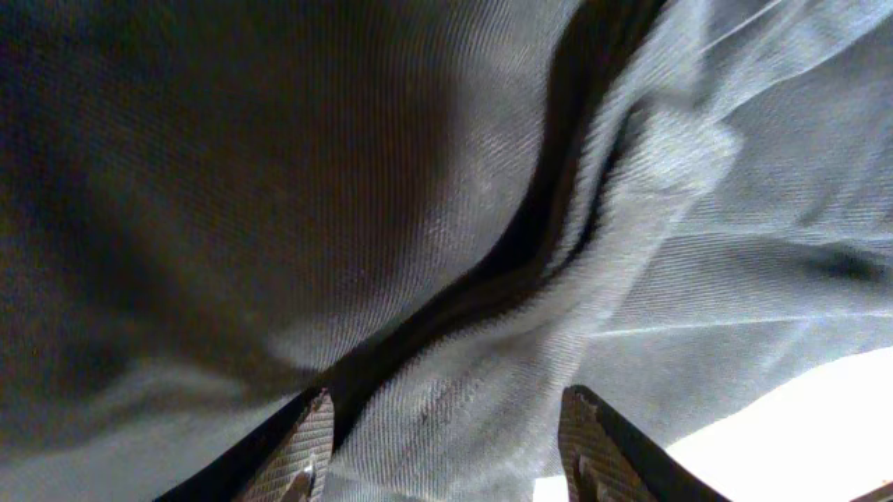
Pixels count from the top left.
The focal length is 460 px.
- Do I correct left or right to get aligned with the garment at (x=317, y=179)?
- Left
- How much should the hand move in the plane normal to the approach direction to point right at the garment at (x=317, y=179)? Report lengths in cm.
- Left by 2.2 cm, up by 4.8 cm
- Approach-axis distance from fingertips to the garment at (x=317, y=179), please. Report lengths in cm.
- 0.7 cm
